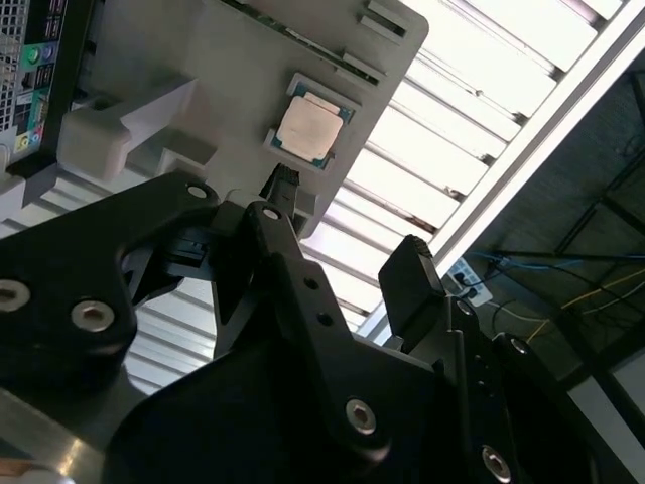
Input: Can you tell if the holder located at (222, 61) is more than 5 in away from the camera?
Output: Yep.
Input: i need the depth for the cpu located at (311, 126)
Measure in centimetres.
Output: Its depth is about 31 cm.
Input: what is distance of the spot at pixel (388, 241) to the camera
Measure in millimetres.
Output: Looks like 386 mm.
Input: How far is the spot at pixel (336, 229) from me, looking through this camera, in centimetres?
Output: Close to 38 cm.
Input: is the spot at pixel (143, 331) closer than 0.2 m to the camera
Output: Nope.
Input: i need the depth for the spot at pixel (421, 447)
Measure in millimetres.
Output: 71 mm from the camera.
